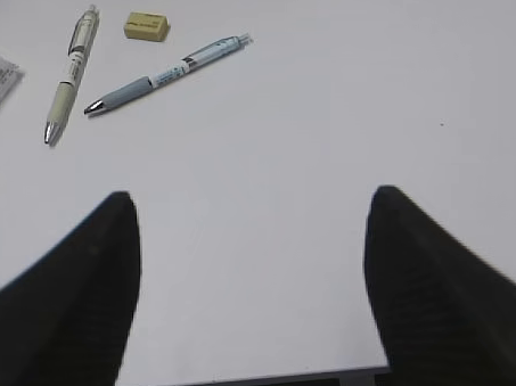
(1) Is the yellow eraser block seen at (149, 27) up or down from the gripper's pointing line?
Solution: down
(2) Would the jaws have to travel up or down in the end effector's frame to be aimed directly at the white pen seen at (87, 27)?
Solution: down
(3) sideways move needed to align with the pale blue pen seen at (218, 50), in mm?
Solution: left: 23 mm
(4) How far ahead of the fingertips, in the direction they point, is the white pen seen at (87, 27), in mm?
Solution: about 363 mm
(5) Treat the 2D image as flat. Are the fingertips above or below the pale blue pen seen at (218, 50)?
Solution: below
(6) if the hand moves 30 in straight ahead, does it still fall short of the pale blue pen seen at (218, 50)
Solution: no
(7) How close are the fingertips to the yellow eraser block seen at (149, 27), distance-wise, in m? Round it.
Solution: about 0.37 m
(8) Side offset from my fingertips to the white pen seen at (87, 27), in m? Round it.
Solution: left: 0.13 m
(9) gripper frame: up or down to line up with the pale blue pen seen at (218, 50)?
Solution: down
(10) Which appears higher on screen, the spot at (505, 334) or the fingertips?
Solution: the fingertips
